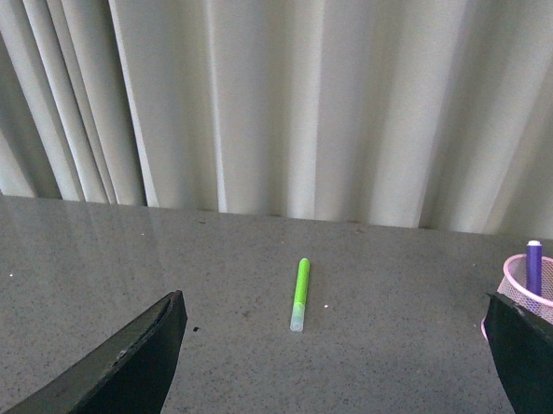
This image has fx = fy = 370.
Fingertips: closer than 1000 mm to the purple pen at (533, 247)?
Yes

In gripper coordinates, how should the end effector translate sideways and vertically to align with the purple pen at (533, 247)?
Right by 265 mm and down by 163 mm

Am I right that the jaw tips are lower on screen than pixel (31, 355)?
No

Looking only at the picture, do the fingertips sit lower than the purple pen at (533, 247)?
Yes

